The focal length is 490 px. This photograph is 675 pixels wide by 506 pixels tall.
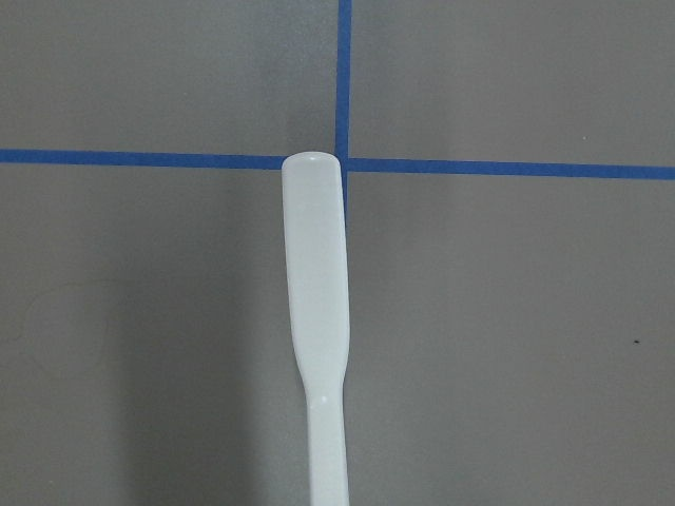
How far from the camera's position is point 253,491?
0.36 meters

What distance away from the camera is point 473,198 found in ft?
1.20

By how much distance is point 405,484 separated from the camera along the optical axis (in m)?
0.36

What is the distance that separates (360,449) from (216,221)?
19.9 centimetres

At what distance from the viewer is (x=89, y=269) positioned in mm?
353

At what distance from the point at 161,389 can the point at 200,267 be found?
0.306 feet

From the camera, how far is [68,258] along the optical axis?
352 mm

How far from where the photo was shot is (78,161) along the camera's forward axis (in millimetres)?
352

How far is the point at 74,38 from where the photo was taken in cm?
35.3

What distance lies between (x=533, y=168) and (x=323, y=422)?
0.24m

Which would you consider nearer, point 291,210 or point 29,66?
point 291,210

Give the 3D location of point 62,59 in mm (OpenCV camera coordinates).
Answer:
(-200, -139, 353)

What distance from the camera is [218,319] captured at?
14.08 inches

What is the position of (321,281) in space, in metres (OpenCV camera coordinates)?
(-0.011, 0.019, 0.304)

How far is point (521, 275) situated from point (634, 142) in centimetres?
13.5

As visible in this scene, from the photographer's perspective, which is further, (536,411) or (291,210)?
(536,411)

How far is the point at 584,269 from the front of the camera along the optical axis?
370 millimetres

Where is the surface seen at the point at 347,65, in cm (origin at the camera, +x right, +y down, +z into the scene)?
(0.6, -13.8, 36.3)

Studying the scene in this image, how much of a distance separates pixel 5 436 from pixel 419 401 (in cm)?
30.1

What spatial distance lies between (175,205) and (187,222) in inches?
0.61

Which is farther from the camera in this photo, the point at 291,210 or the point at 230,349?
the point at 230,349
